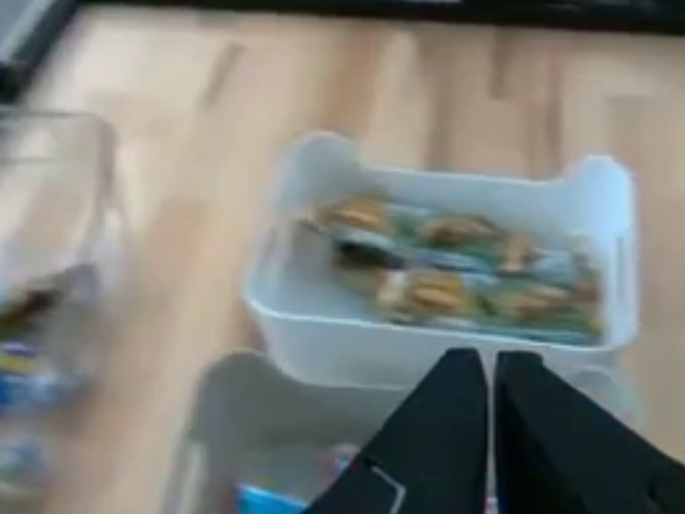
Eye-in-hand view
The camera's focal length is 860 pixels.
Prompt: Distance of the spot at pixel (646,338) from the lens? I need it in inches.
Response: Approximately 19.1 inches.

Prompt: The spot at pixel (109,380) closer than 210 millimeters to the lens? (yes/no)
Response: No.

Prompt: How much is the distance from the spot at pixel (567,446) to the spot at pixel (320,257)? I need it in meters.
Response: About 0.430 meters.

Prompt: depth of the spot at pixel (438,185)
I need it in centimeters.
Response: That's 51.2 centimeters.

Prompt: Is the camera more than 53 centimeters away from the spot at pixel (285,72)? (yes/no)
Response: Yes.

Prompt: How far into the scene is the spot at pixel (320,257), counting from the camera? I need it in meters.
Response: Maybe 0.505 meters.

